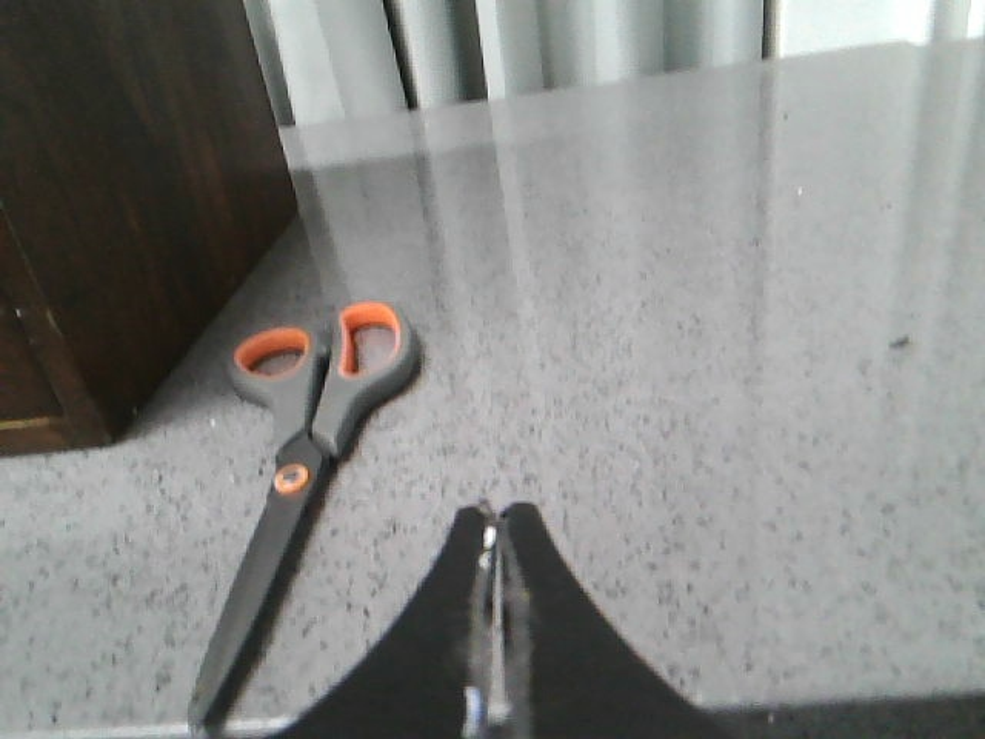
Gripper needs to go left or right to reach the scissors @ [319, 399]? left
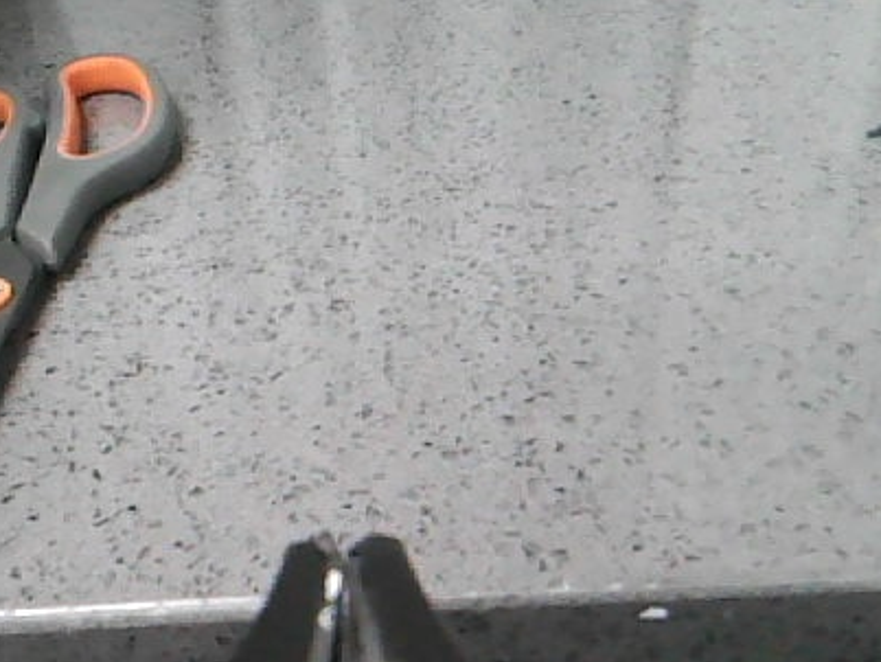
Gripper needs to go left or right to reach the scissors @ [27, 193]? left
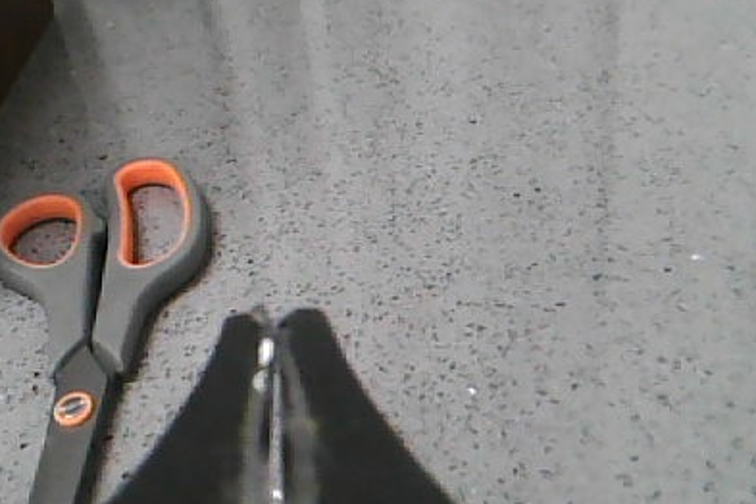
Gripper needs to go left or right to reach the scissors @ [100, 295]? left
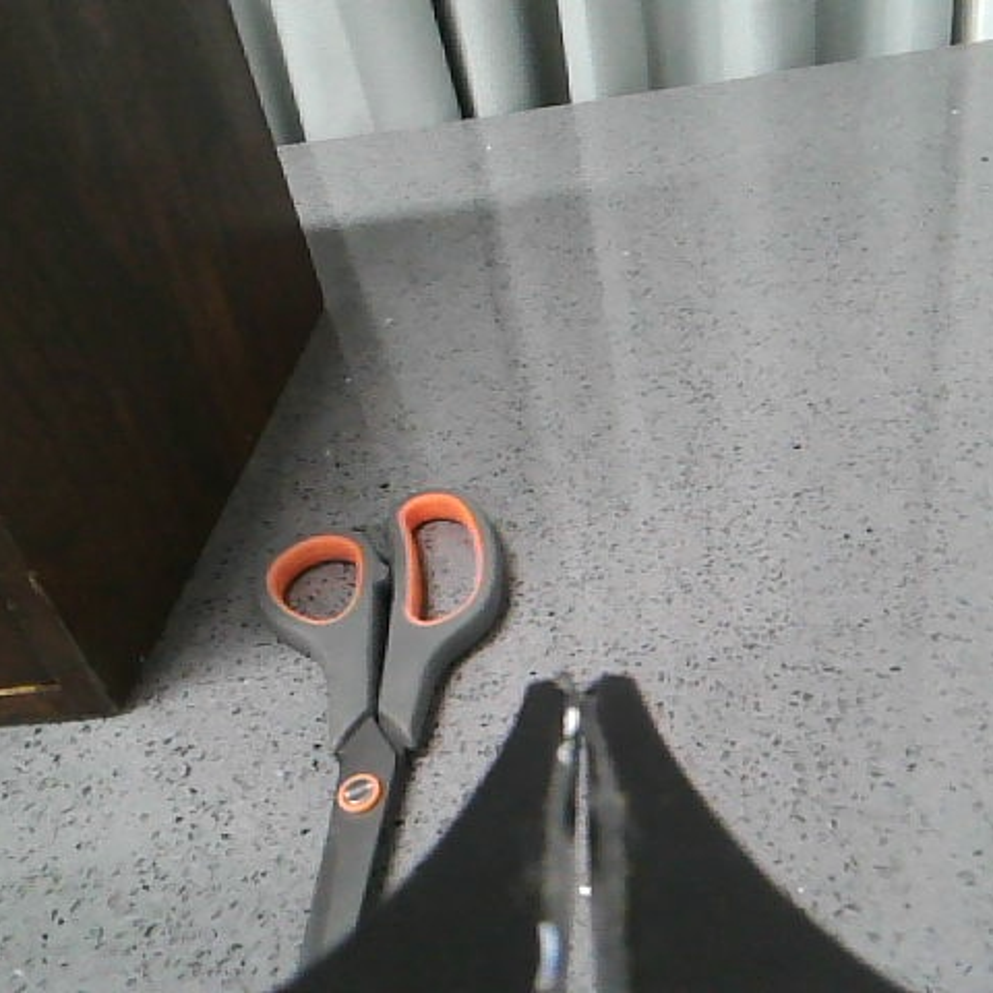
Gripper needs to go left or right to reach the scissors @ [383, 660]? left
